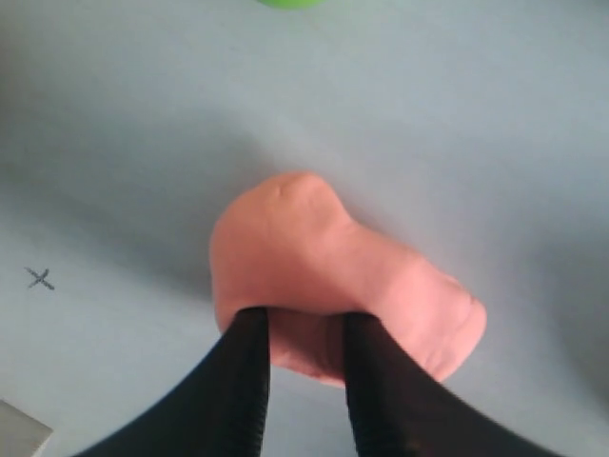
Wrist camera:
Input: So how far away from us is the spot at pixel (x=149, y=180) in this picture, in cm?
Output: Estimated at 13.5 centimetres.
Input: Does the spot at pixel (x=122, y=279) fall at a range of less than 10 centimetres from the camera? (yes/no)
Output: No.
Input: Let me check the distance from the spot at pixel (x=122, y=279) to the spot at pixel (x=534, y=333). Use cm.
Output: I'd say 12.3 centimetres.
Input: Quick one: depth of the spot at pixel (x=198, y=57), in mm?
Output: Looks like 125 millimetres.
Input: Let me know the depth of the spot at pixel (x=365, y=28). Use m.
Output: Looks like 0.118 metres.
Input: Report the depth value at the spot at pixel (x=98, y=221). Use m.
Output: Looks like 0.141 metres.
